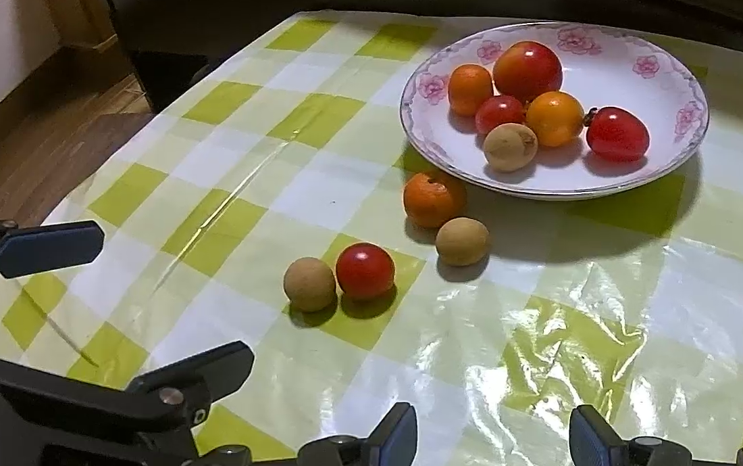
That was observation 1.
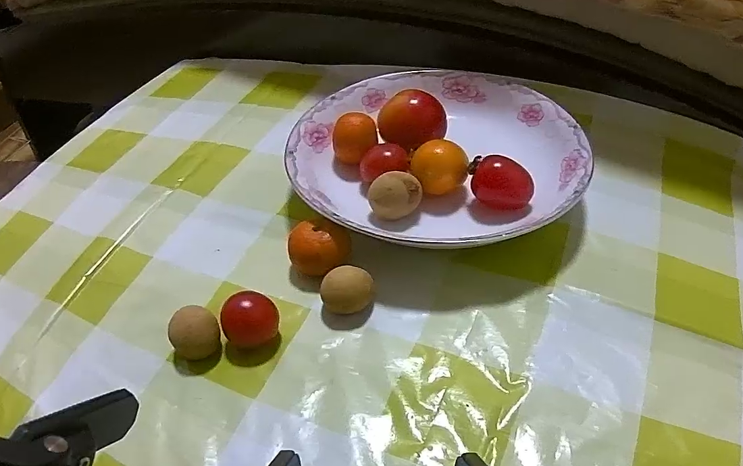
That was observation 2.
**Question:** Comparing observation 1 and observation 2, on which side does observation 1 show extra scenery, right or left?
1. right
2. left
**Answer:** 2

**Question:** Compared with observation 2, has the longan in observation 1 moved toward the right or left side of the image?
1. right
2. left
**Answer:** 1

